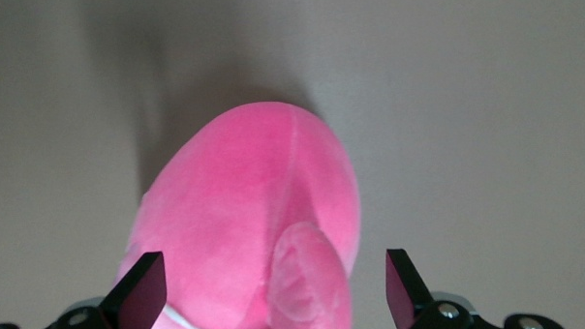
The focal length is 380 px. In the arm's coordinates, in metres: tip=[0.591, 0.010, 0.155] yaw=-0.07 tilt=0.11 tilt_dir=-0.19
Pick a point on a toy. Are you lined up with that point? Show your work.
Toy: at (246, 217)
Going straight down, the gripper lands at: (275, 256)
Error right in the picture ≈ -0.013 m
Error up in the picture ≈ 0.011 m
Picture right, in the arm's axes = (cos(yaw), sin(yaw)) = (cos(-0.07), sin(-0.07)) = (0.998, -0.070)
Picture up, in the arm's axes = (-sin(yaw), cos(yaw)) = (0.070, 0.998)
Move = error right · picture right + error up · picture up = -0.013 · (0.998, -0.070) + 0.011 · (0.070, 0.998) = (-0.012, 0.012) m
Target = tip + move = (0.591, 0.010) + (-0.012, 0.012) = (0.579, 0.022) m
Length of the move = √((-0.012)² + 0.012²) = 0.017 m
Lined up (within 0.02 m)? 0.017 < 0.02, so yes
